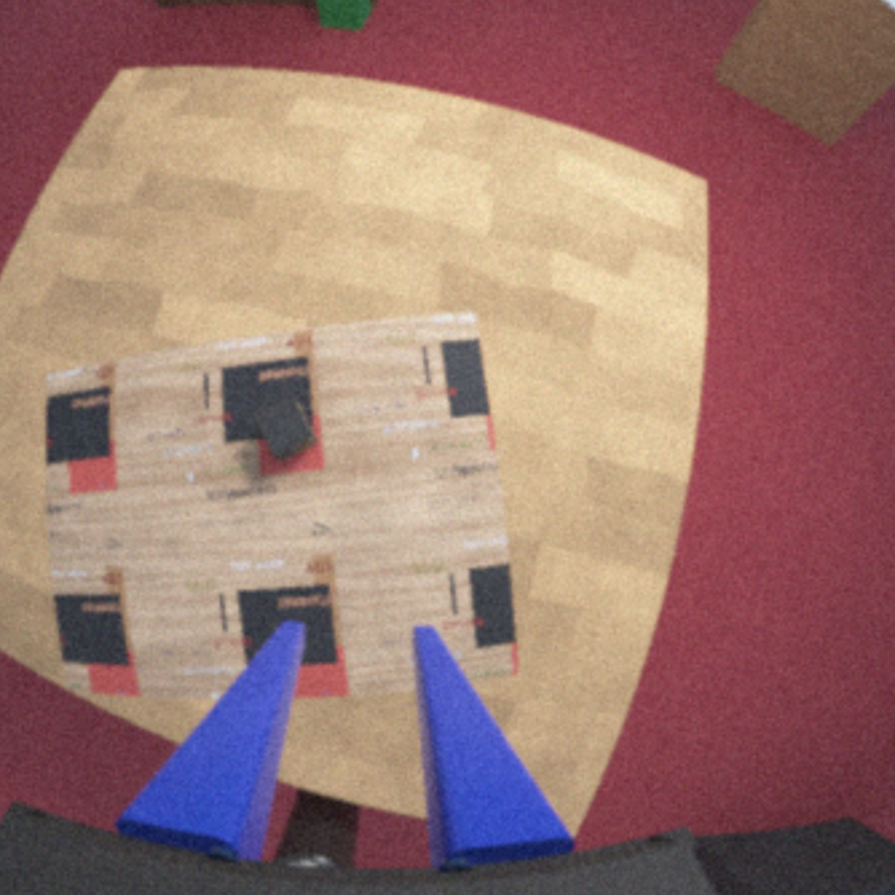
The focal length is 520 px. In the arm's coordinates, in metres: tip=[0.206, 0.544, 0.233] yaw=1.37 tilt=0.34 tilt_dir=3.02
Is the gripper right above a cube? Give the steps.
Cube: pixel (285, 430)
Going straight down, the gripper lands at: (380, 558)
Error right in the picture: about -0.083 m
Error up in the picture: about 0.112 m
Picture right, in the arm's axes = (cos(yaw), sin(yaw)) = (cos(1.37), sin(1.37)) = (0.199, 0.980)
Picture up, in the arm's axes = (-sin(yaw), cos(yaw)) = (-0.980, 0.199)
Move = error right * picture right + error up * picture up = -0.083 * (0.199, 0.980) + 0.112 * (-0.980, 0.199) = (-0.126, -0.059) m
Goal = tip + move = (0.206, 0.544) + (-0.126, -0.059) = (0.080, 0.485) m
Length of the move = sqrt((-0.126)^2 + (-0.059)^2) = 0.139 m
Lined up (within 0.02 m)? 0.139 >= 0.02, so no
